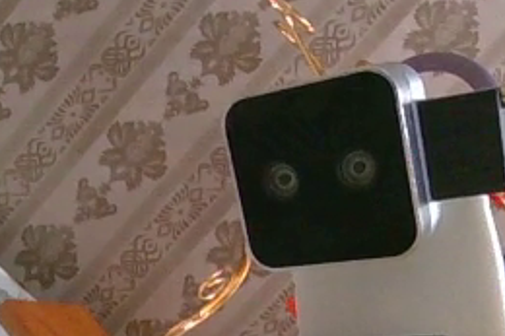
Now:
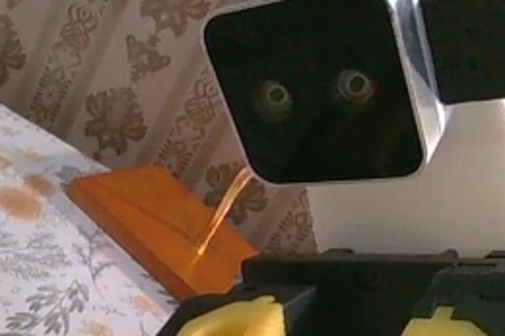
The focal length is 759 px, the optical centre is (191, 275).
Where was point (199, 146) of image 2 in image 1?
[126, 297]
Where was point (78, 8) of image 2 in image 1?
[39, 143]
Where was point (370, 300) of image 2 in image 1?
moved
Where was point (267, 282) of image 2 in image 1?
moved
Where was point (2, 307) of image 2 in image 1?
out of view
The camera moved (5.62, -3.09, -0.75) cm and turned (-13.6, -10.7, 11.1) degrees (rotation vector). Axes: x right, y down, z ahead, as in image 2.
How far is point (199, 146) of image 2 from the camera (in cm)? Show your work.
Match in image 1: (126, 297)
Lens distortion: small
Corrected for the turn = (126, 297) rotated by (13.6, 10.7, -11.1) degrees = (256, 114)
Shift in x = 256 - 199 = 57 px
Pixels from centre = 256 - 191 = 65 px
Depth = (focal length * move right - pixels from centre * move ahead) / shift = (759 * 5.62 - 65 * (-0.75)) / 57 = (4265.58 - (-48.75)) / 57 = 4314.33 / 57 = 75.7 cm
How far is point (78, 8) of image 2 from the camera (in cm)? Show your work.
Match in image 1: (39, 143)
Lens distortion: small
Corrected for the turn = (39, 143) rotated by (13.6, 10.7, -11.1) degrees = (136, -28)
Shift in x = 136 - 78 = 58 px
Pixels from centre = 136 - 191 = -55 px
Depth = (focal length * move right - pixels from centre * move ahead) / shift = (759 * 5.62 - (-55) * (-0.75)) / 58 = (4265.58 - 41.25) / 58 = 4224.33 / 58 = 72.8 cm
